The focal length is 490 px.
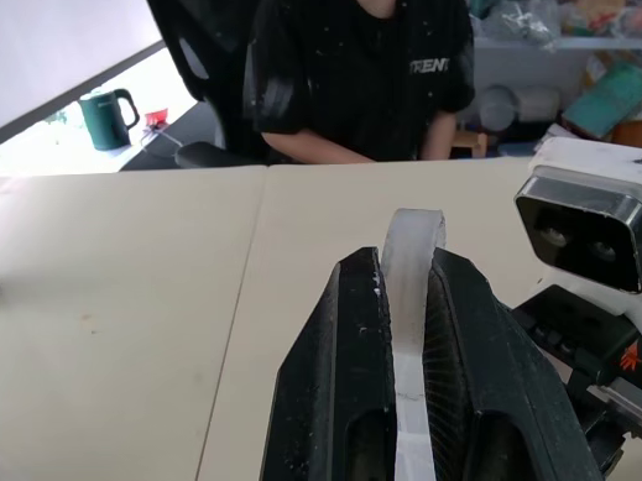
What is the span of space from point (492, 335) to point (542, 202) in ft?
0.349

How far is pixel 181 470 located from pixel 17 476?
9.8cm

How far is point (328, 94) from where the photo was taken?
888 millimetres

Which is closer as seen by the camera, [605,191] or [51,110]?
[605,191]

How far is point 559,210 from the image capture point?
15.6 centimetres

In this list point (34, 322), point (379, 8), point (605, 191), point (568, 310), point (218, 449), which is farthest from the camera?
point (379, 8)

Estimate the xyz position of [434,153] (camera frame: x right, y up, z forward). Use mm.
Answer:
(246, 187, 1043)

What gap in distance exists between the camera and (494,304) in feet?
0.245

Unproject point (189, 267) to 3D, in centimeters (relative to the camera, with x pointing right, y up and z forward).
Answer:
(-12.7, -2.7, 48.7)

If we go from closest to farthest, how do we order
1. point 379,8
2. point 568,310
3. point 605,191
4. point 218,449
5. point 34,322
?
point 605,191
point 568,310
point 218,449
point 34,322
point 379,8

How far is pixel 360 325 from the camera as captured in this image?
71 mm

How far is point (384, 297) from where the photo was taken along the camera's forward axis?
0.078 metres

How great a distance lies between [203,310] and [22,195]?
341 mm

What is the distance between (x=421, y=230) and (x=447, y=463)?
0.135ft

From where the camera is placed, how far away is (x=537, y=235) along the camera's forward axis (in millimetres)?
175

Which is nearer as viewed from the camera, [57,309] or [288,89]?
[57,309]

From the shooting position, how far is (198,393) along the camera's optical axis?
364 mm

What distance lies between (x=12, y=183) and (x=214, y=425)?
19.25 inches

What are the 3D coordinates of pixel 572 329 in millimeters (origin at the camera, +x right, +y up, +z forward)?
(88, -31, 167)

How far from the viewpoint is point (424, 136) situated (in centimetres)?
103.5

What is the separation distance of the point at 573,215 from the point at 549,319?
42 millimetres

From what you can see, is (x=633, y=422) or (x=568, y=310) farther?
(x=568, y=310)

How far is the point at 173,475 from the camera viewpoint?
31.3 cm
